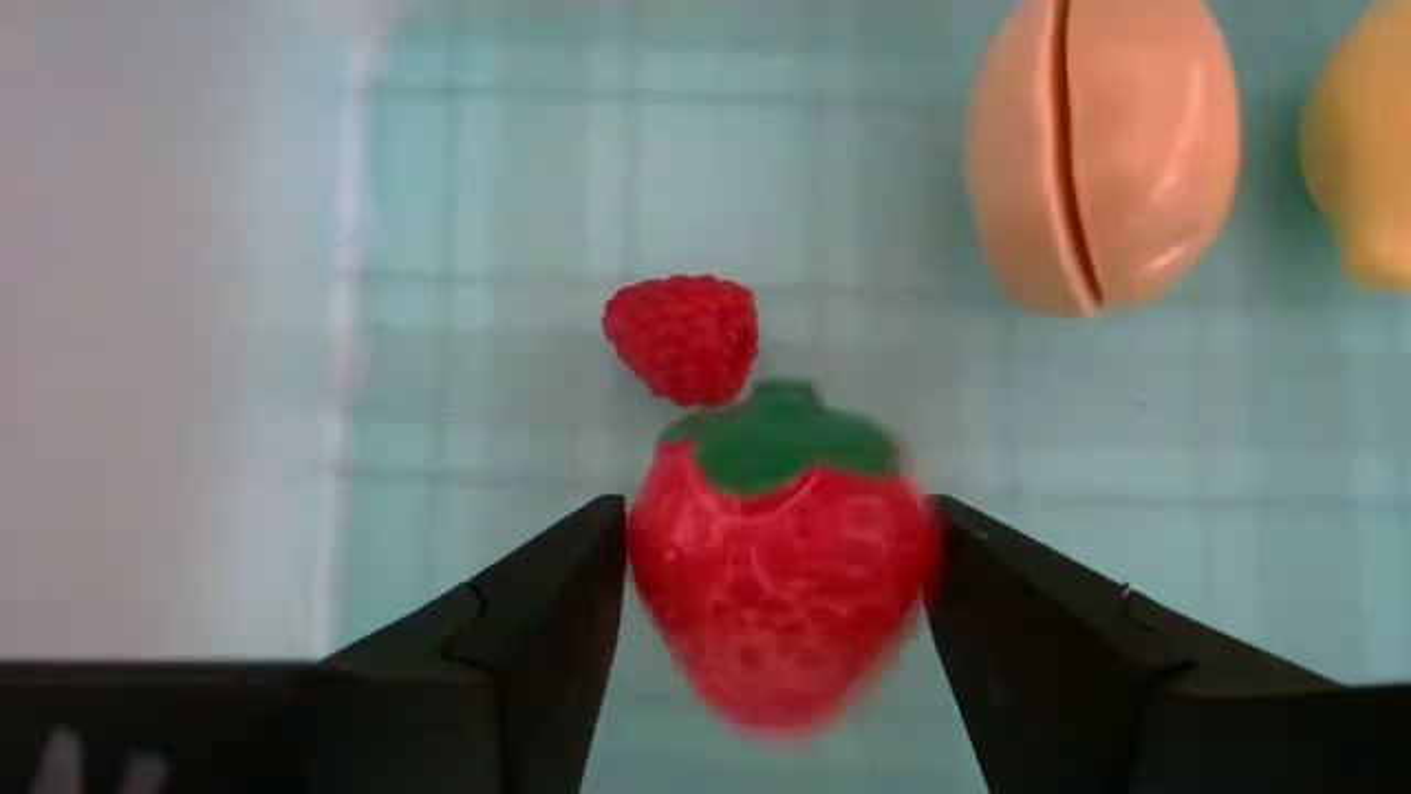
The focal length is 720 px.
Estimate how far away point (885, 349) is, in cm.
13.6
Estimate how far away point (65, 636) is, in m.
0.135
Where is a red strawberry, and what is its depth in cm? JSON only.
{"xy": [777, 578], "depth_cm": 8.5}
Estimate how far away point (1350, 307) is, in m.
0.134
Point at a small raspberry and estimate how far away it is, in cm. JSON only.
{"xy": [682, 338], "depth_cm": 11.6}
